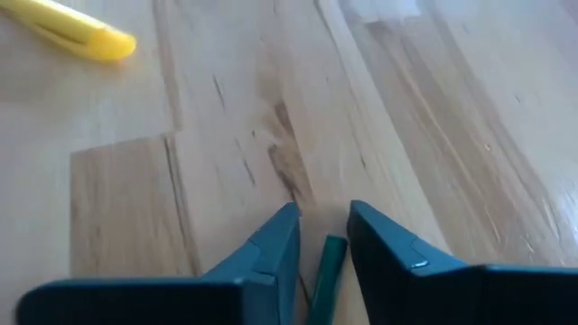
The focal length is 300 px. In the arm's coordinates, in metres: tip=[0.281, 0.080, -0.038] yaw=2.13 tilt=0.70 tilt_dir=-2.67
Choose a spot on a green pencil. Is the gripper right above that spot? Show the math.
Green pencil: at (327, 265)
Spot straight below the gripper: (320, 214)
Gap right in the picture ≈ -0.002 m
Gap up in the picture ≈ -0.019 m
Picture right, in the arm's axes = (cos(yaw), sin(yaw)) = (cos(2.13), sin(2.13)) = (-0.531, 0.848)
Picture up, in the arm's axes = (-sin(yaw), cos(yaw)) = (-0.848, -0.531)
Move = gap right × picture right + gap up × picture up = -0.002 × (-0.531, 0.848) + (-0.019) × (-0.848, -0.531) = (0.017, 0.008) m
Goal = tip + move = (0.281, 0.080) + (0.017, 0.008) = (0.298, 0.088) m
Length of the move = √(0.017² + 0.008²) = 0.019 m
Lined up (within 0.02 m)? 0.019 < 0.02, so yes
